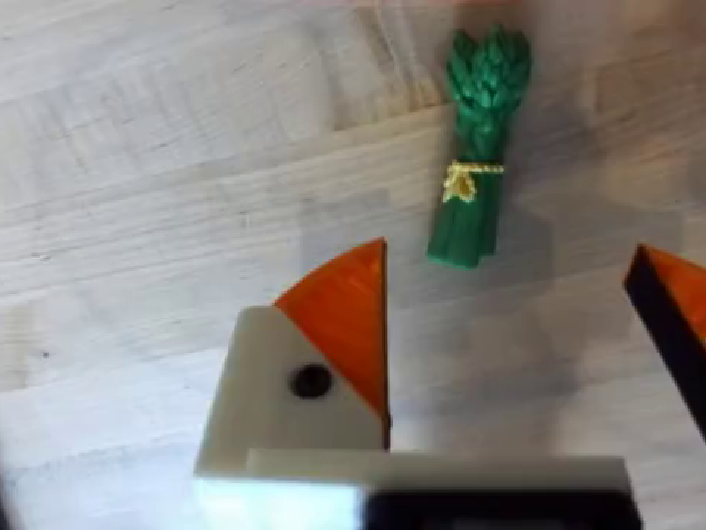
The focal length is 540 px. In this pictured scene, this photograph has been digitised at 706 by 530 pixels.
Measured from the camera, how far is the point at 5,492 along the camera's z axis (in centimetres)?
31.3

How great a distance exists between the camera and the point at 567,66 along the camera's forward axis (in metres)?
0.238

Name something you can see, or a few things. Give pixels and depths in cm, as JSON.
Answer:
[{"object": "vegetable", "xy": [477, 145], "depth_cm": 22.8}]

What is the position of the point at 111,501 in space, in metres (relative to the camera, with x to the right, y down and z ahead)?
(-0.137, 0.134, 0.310)

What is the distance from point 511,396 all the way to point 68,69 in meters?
0.268

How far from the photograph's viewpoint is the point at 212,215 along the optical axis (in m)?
0.265

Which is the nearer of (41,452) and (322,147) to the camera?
(322,147)

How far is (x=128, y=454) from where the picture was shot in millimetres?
301

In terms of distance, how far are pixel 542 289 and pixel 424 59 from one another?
0.404ft

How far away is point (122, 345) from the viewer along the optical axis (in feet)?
0.934

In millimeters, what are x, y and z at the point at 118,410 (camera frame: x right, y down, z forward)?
(-126, 78, 294)

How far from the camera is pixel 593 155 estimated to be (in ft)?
0.807

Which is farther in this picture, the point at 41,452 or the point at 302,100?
the point at 41,452

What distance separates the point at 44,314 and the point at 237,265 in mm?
106

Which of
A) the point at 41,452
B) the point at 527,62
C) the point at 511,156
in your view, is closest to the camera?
the point at 527,62

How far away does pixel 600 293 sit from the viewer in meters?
0.260

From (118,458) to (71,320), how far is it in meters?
0.082

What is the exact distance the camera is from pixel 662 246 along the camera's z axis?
0.254 metres
